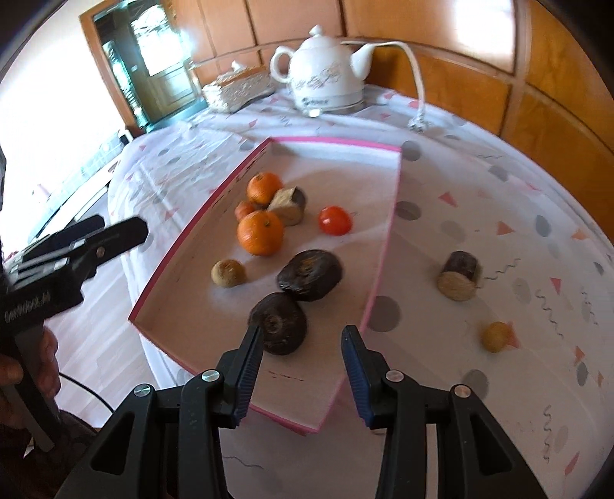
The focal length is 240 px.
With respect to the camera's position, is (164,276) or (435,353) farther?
(164,276)

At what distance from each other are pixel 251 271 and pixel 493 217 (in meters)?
0.288

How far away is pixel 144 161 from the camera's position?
45.6 centimetres

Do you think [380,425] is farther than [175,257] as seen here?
No

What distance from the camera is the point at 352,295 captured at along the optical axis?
186mm

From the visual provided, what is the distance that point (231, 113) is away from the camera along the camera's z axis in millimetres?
515

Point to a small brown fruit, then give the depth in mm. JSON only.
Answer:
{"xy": [228, 273], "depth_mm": 190}

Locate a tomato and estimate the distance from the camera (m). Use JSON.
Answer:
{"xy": [334, 220], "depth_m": 0.203}

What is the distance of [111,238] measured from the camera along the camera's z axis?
3.73 inches

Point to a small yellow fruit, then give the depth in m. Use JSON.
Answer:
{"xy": [496, 336], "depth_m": 0.133}

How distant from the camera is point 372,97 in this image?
1.310ft

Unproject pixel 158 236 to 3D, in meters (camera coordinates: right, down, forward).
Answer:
(-0.191, -0.042, 0.271)

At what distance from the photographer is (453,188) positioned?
243 mm

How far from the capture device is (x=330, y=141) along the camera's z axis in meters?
0.281

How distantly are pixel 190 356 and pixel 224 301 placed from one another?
0.191 ft

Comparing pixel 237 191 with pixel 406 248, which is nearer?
pixel 406 248

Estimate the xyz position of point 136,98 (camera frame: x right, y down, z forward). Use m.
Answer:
(-2.856, -2.934, 2.489)

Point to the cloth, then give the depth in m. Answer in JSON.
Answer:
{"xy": [479, 184], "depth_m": 0.235}

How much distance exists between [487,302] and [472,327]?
0.034m

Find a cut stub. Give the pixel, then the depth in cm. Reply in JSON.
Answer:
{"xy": [288, 205], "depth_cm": 21.3}

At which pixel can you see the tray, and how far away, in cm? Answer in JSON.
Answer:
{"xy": [199, 307], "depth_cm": 20.1}

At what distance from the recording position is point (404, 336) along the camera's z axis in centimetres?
16.5

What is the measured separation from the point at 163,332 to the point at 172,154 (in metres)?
0.434
